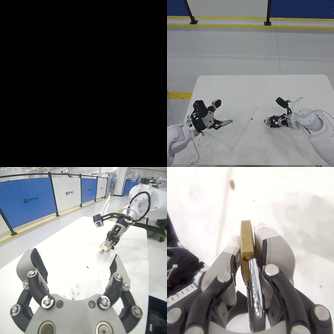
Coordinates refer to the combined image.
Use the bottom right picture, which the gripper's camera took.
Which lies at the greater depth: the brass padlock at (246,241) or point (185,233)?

point (185,233)

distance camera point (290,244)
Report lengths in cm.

16.6

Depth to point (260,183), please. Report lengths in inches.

6.2

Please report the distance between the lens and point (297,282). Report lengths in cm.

18.9

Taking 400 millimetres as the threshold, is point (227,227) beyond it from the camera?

No.

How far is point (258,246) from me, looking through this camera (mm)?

95

